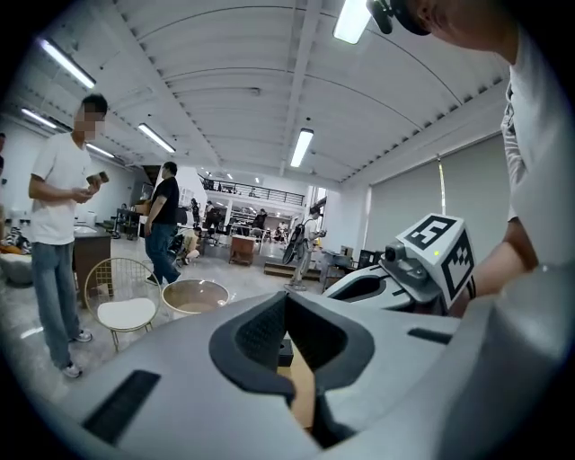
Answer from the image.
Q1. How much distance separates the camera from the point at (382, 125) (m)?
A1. 1.51 m

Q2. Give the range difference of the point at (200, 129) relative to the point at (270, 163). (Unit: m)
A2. -1.35 m

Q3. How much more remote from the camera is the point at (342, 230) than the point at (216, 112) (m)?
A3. 1.91 m

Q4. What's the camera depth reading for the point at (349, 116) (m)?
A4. 1.55 m

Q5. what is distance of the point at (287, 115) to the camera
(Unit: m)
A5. 1.63 m

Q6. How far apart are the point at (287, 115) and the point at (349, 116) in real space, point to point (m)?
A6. 0.91 m

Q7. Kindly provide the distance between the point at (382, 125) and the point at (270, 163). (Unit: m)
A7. 2.80 m

